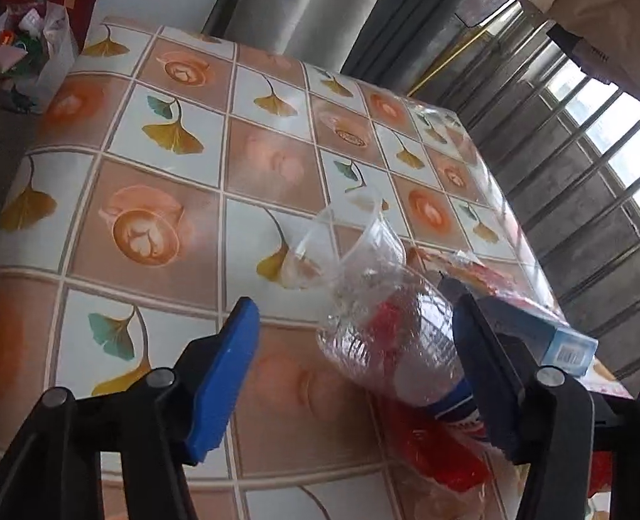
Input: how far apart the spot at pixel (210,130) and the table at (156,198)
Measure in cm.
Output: 9.9 centimetres.
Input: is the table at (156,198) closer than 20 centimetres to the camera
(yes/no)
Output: No.
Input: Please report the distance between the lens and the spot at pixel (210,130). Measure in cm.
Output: 31.7 centimetres.
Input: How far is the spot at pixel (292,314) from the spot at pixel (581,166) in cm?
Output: 122.7 centimetres.
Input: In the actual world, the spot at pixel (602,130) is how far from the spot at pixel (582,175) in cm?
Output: 17.6 centimetres.
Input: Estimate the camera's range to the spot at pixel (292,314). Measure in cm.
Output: 26.0 centimetres.
